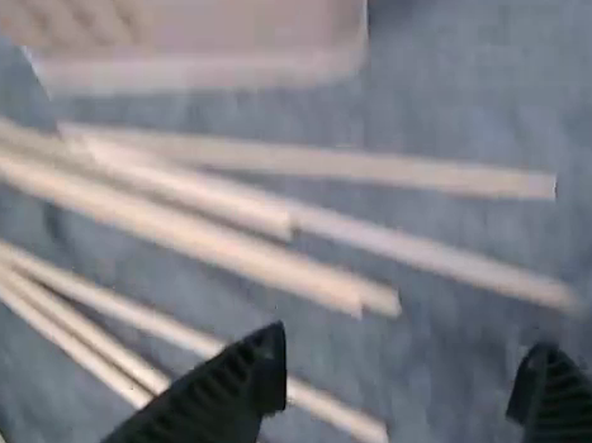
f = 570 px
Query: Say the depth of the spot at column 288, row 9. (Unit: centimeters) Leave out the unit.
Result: 21.0
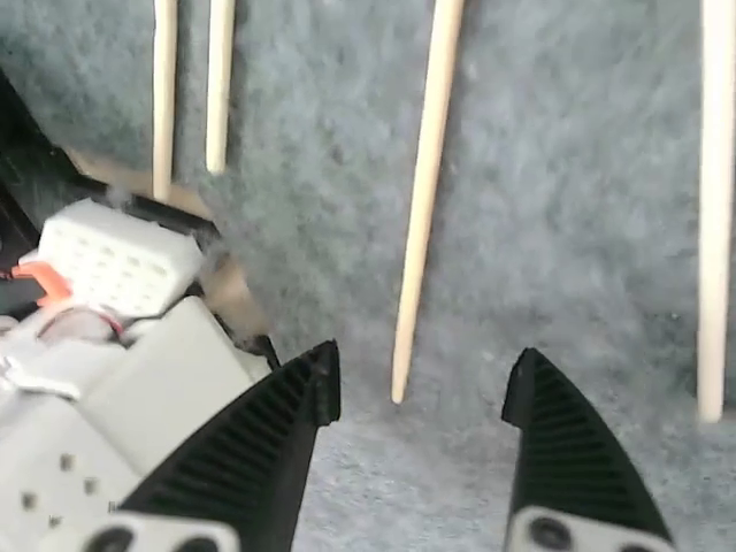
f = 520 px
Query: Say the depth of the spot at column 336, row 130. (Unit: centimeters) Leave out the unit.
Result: 14.7
